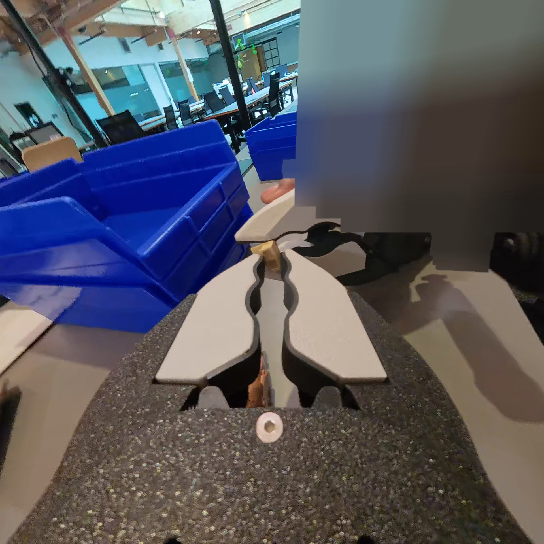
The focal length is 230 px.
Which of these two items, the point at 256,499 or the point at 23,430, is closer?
the point at 256,499

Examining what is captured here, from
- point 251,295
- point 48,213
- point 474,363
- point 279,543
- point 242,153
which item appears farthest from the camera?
point 242,153

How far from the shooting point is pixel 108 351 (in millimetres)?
283

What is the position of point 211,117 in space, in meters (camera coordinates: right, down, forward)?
(-0.963, -2.471, 3.649)

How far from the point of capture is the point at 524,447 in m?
0.142

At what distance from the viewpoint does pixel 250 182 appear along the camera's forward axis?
0.802m

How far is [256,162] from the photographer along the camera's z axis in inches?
29.65

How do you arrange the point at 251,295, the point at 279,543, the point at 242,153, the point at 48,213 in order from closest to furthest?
the point at 279,543 < the point at 251,295 < the point at 48,213 < the point at 242,153

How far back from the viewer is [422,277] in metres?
0.255

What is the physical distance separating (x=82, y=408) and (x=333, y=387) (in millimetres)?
292

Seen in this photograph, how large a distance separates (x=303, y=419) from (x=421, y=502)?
0.076ft

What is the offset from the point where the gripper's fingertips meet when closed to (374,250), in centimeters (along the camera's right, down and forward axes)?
(7.7, -0.7, 2.7)

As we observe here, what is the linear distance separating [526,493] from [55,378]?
42.5 centimetres

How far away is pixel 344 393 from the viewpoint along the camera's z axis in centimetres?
6.2

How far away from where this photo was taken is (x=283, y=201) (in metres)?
0.139

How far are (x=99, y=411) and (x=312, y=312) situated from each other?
0.067 metres

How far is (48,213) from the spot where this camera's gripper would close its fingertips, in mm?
147

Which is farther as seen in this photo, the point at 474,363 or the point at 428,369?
the point at 474,363

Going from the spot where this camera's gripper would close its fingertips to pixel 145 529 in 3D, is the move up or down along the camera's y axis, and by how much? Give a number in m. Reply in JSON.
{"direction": "down", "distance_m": 0.052}

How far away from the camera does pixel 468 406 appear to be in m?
0.163

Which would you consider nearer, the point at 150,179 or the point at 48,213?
the point at 48,213

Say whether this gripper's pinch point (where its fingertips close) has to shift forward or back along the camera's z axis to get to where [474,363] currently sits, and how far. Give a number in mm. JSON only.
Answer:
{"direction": "forward", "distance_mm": 37}

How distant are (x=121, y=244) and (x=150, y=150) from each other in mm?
240

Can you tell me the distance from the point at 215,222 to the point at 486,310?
281 millimetres

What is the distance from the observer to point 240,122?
3964mm

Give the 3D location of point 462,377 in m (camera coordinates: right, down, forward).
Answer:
(0.147, 0.081, 0.177)

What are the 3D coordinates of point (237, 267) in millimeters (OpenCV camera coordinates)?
(-17, -2, 112)
